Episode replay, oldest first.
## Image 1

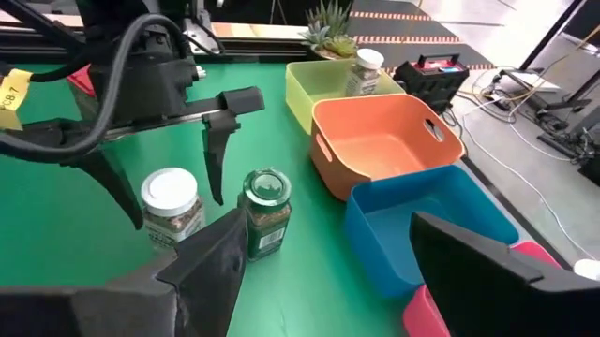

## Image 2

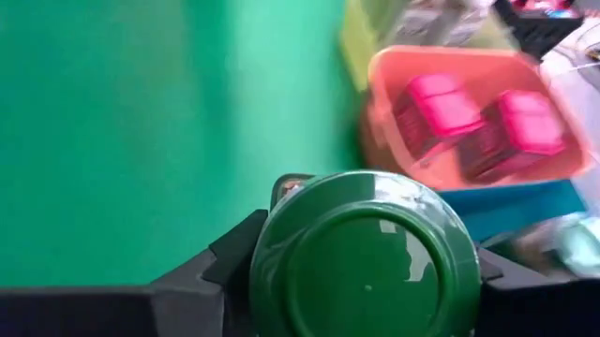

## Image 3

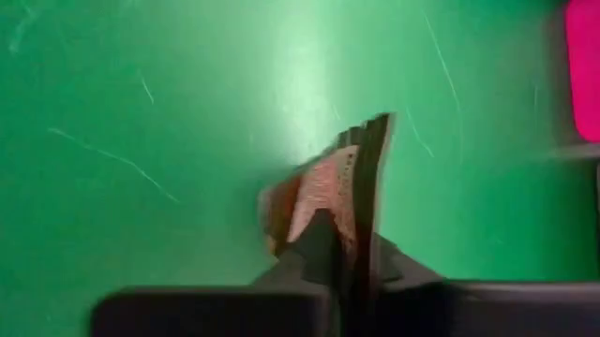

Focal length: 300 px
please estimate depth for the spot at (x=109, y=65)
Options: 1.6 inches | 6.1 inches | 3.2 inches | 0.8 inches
6.1 inches
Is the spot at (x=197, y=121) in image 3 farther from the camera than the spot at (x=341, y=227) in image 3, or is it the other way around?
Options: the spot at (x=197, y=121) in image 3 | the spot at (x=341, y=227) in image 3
the spot at (x=197, y=121) in image 3
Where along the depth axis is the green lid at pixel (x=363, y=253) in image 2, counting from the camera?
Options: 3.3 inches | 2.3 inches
2.3 inches
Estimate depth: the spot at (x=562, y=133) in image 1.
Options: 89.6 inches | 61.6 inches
89.6 inches
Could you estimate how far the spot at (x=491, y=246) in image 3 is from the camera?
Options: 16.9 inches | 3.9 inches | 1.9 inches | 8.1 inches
8.1 inches
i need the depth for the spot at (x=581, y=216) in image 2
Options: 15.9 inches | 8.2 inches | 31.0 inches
8.2 inches
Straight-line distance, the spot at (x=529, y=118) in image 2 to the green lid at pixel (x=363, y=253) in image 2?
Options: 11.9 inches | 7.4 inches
11.9 inches
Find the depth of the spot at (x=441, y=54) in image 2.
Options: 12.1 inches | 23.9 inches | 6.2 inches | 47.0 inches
12.1 inches
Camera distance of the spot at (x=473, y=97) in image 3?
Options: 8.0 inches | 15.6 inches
8.0 inches
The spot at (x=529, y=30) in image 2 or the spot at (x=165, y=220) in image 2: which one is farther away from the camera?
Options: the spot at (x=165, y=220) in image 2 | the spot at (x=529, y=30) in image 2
the spot at (x=529, y=30) in image 2
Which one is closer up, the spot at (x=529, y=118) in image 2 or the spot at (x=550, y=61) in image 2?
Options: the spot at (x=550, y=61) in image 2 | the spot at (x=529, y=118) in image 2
the spot at (x=529, y=118) in image 2
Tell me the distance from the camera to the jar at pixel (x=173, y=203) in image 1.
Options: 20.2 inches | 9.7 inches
9.7 inches
